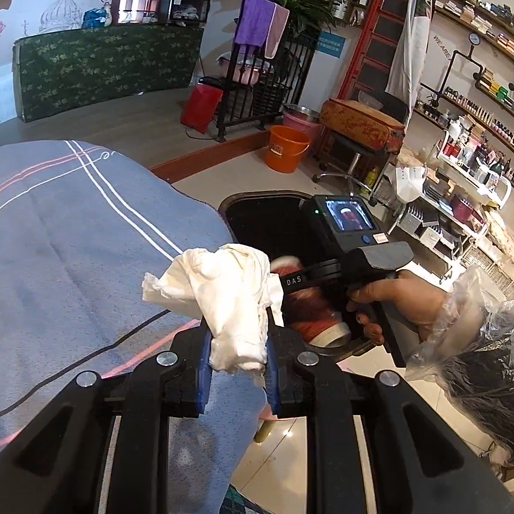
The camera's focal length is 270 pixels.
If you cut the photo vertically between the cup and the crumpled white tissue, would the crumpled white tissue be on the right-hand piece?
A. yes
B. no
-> B
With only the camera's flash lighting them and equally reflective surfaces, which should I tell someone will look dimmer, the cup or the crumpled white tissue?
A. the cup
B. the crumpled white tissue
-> A
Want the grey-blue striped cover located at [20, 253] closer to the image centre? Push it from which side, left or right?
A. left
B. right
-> A
